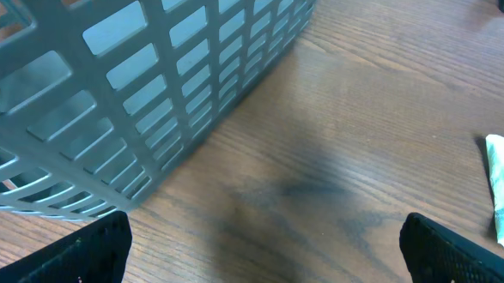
**Question:** offset fingertips→the grey basket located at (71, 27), gripper frame, all three axes
(Unit: centimetres)
**Answer:** left by 6.4 centimeters; up by 6.2 centimeters; forward by 2.7 centimeters

